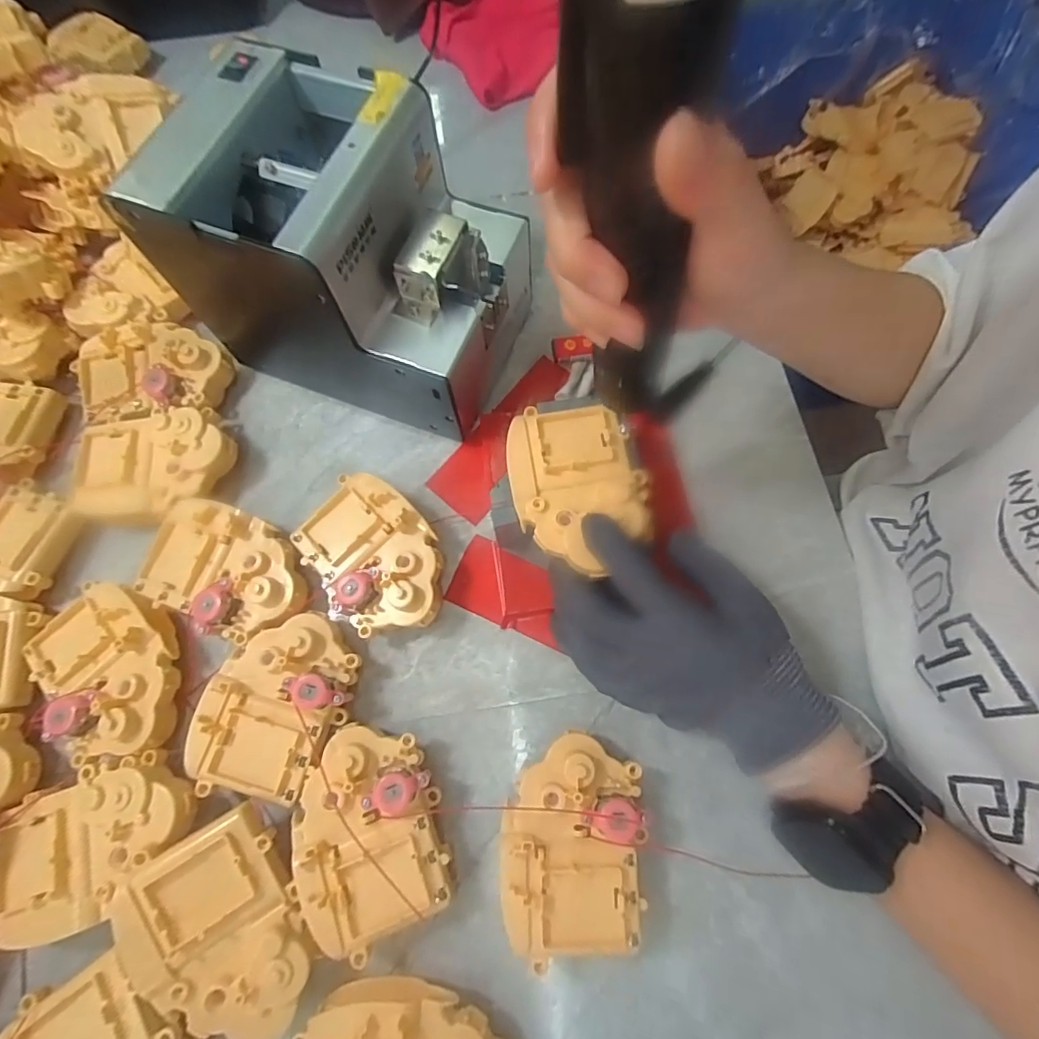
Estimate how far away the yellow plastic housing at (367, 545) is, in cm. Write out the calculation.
Edge pixels: (343, 476), (418, 627)
True size ≈ 10.3 cm
Apparent size = √((418 - 343)² + (627 - 476)²) = 169 px
Focal length ≈ 530 px
Depth = focal length · true size / apparent size = 530 · 10.3 / 169 = 32.3 cm
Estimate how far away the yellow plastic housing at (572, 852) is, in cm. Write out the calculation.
Edge pixels: (573, 731), (572, 956)
True size ≈ 11.5 cm
Apparent size = √((573 - 572)² + (956 - 731)²) = 225 px
Depth = focal length · true size / apparent size = 530 · 11.5 / 225 = 27.1 cm
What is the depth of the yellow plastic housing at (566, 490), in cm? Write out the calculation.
Edge pixels: (589, 404), (589, 578)
True size ≈ 9.7 cm
Apparent size = 578 - 404 = 174 px
Depth = focal length · true size / apparent size = 530 · 9.7 / 174 = 29.5 cm
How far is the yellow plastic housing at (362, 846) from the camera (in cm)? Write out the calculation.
Edge pixels: (349, 723), (385, 937)
True size ≈ 11.5 cm
Apparent size = √((385 - 349)² + (937 - 723)²) = 217 px
Depth = focal length · true size / apparent size = 530 · 11.5 / 217 = 28.1 cm
